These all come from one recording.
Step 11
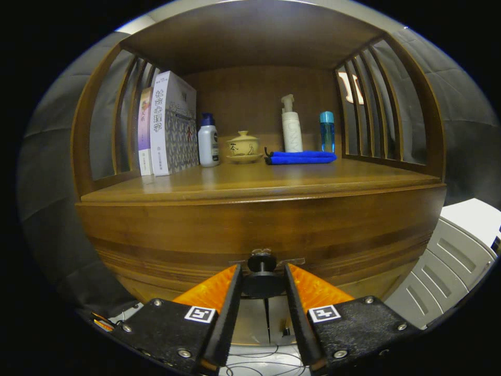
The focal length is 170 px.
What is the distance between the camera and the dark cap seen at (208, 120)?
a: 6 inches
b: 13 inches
b
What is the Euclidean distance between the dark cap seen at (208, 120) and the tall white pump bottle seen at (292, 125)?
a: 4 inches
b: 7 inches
b
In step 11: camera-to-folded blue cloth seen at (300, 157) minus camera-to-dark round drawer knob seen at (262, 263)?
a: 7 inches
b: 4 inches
a
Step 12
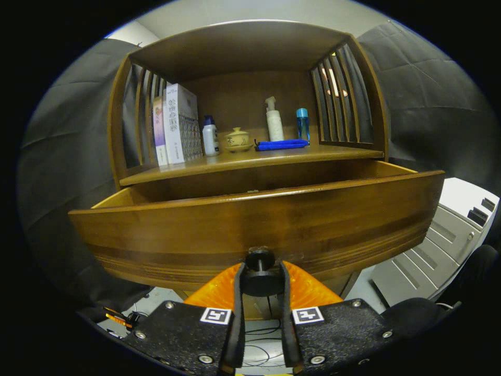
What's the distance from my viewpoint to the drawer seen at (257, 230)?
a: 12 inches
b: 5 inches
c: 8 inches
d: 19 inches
b
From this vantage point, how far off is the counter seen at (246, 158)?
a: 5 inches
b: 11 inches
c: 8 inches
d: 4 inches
b
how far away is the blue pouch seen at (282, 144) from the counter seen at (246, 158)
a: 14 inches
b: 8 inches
b
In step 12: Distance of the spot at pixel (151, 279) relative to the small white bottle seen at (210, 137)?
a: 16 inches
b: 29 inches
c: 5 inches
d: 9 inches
a
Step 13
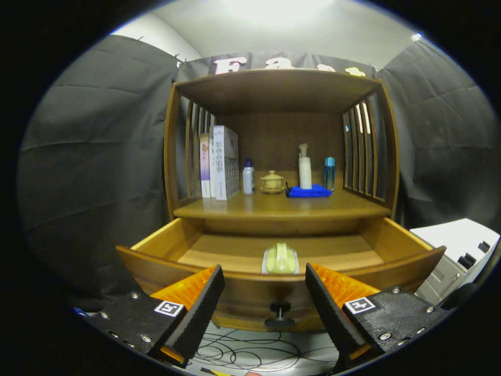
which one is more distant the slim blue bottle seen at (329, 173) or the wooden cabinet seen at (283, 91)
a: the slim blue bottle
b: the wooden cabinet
a
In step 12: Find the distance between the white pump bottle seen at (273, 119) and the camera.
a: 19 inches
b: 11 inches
a
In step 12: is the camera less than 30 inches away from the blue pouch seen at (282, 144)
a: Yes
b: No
a
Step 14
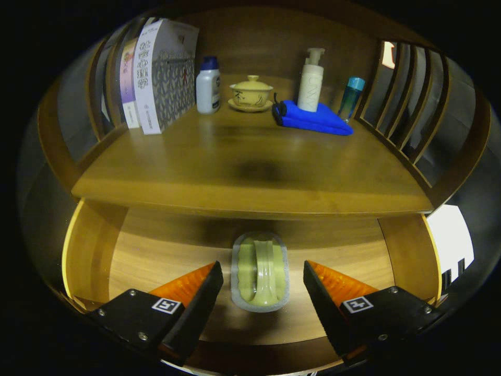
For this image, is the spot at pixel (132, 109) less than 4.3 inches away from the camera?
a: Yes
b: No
b
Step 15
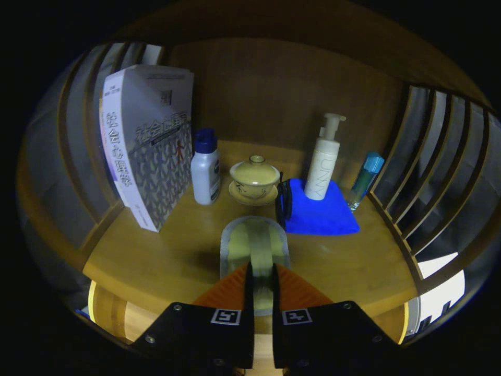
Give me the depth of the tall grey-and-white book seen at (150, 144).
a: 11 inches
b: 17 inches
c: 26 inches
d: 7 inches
d
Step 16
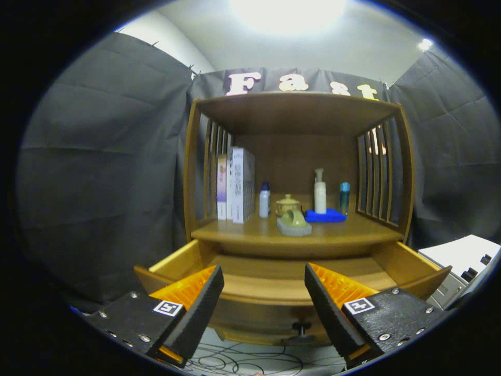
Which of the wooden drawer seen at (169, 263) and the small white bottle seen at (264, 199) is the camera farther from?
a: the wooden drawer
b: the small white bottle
b
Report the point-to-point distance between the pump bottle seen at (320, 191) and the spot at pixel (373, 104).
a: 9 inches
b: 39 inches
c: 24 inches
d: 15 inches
d
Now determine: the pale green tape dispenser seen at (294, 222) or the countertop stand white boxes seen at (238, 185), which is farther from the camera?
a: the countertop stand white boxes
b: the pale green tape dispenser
a
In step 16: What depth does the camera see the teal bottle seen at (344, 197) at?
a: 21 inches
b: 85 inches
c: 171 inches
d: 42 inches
a
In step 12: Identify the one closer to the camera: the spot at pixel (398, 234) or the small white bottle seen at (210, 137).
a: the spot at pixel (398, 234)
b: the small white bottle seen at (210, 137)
a
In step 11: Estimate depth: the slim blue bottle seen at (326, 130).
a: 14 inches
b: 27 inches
a
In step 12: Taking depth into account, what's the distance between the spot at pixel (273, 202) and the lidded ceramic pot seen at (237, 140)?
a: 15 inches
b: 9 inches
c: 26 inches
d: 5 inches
a
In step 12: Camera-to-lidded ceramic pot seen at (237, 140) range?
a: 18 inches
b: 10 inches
a
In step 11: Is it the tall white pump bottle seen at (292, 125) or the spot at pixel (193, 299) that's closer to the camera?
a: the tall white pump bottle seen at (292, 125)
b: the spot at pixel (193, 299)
b
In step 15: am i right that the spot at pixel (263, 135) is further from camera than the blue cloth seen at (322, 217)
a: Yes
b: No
a
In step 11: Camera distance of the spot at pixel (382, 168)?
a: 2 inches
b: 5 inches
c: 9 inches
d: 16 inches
c
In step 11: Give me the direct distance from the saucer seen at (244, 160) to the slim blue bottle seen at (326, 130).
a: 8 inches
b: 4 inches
a
